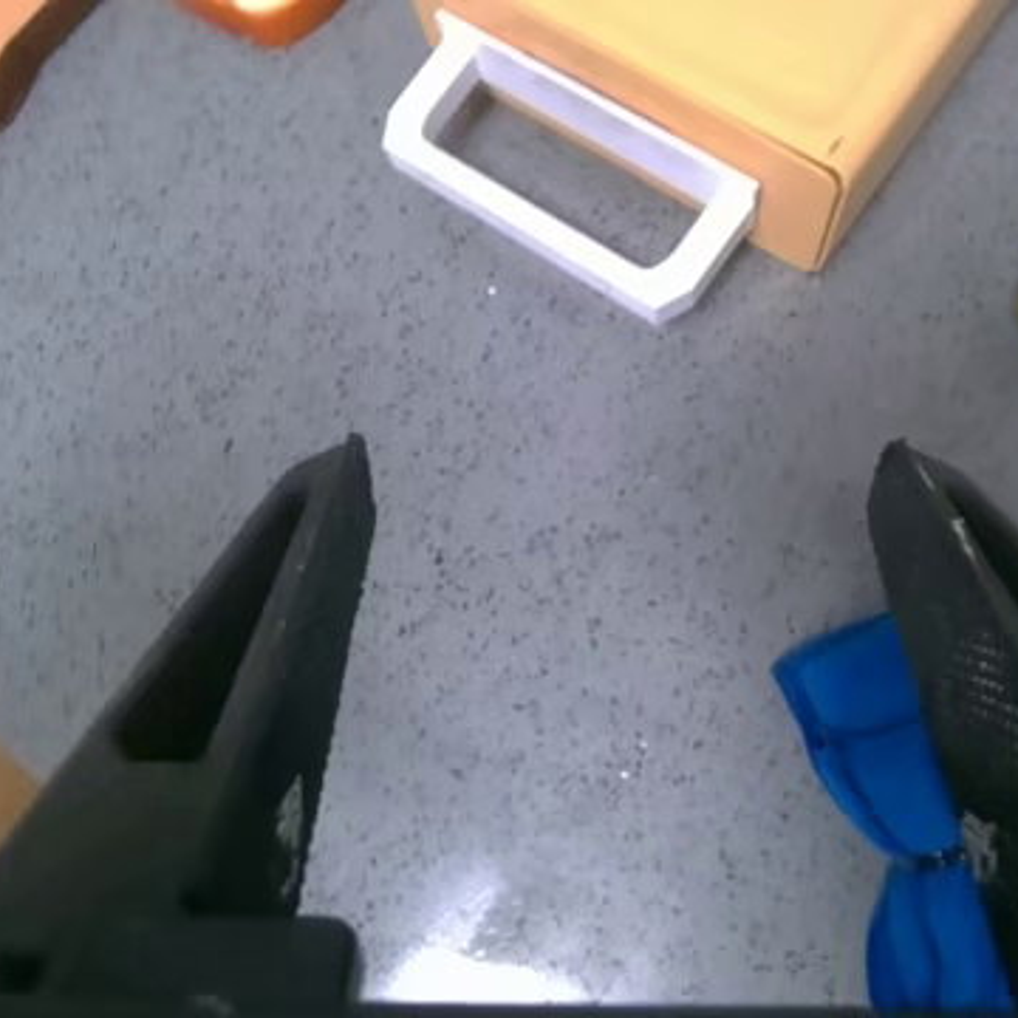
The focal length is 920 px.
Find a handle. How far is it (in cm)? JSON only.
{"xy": [473, 60], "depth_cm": 36.9}
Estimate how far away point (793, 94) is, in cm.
30.7
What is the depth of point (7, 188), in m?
0.437
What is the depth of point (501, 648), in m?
0.360
